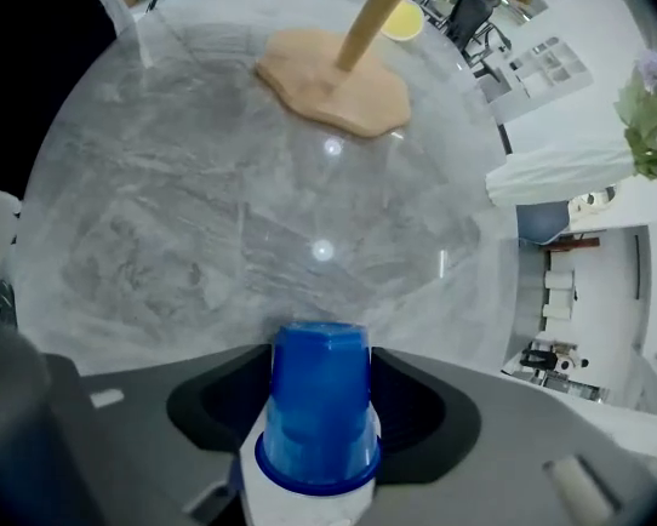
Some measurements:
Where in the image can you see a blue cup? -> (320, 399)
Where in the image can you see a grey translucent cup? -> No grey translucent cup in view.
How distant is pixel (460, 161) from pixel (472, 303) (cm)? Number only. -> 18.2
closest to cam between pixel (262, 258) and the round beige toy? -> No round beige toy visible.
